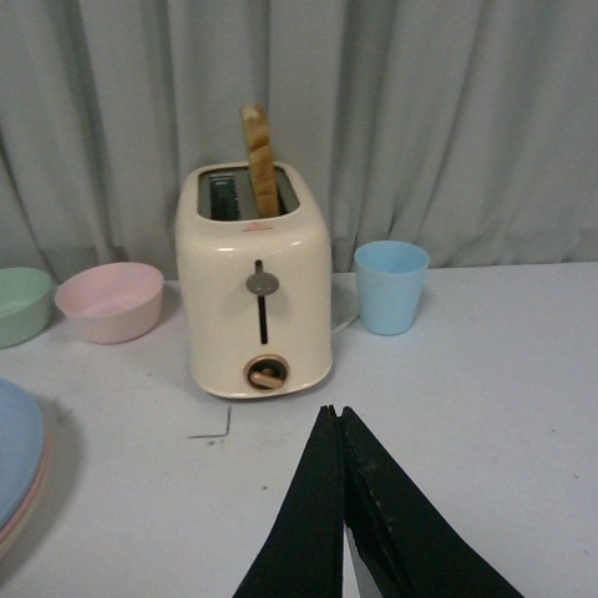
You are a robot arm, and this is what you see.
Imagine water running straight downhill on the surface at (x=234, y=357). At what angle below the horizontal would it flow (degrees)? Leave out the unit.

85

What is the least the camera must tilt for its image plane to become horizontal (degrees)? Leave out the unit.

59

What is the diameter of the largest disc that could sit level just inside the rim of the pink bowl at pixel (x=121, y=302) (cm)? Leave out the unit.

11

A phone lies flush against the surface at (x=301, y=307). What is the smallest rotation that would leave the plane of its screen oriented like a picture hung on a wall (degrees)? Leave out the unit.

6

